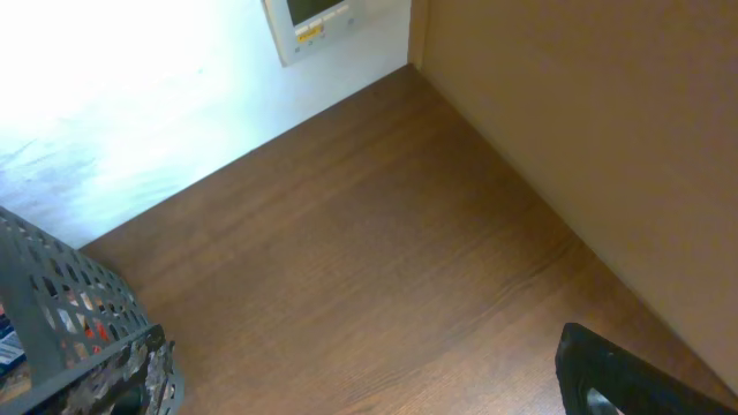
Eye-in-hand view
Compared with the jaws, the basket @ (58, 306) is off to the left.
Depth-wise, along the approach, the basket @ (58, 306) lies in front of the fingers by 17.6 centimeters.
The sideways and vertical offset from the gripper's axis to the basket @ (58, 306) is 26.0 centimeters left and 13.5 centimeters down.
